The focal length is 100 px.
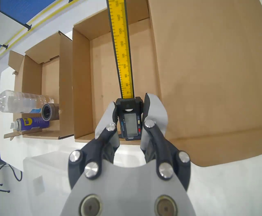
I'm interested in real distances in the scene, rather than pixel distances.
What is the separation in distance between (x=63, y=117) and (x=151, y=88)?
0.25 meters

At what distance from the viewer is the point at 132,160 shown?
9.87 inches

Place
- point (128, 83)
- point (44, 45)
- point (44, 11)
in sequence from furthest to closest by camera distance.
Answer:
point (44, 11), point (44, 45), point (128, 83)

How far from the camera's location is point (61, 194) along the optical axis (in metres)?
0.33

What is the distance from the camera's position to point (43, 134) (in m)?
0.31

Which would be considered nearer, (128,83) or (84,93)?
(128,83)

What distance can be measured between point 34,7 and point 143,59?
10.041 feet

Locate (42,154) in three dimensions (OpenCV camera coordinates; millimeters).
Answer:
(-361, 205, 375)

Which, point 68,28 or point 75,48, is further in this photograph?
point 68,28

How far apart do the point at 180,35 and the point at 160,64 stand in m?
0.07

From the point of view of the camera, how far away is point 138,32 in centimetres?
26.1

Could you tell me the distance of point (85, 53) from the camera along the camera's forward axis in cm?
29.7

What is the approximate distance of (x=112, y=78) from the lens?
0.921 feet

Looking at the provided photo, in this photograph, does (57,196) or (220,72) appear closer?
(220,72)

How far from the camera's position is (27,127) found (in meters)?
0.29

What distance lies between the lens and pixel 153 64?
0.799 ft

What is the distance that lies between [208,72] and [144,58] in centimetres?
14.7

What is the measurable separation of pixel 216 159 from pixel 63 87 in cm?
36.5

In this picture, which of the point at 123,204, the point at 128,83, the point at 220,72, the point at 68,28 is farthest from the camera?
the point at 68,28

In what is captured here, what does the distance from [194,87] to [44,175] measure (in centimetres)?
49.6

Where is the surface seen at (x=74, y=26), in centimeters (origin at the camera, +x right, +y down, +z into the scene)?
(-15.7, -21.4, 25.8)

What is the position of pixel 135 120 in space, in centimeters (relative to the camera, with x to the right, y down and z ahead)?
(0.6, 2.1, 12.3)

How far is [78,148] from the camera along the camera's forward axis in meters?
0.31
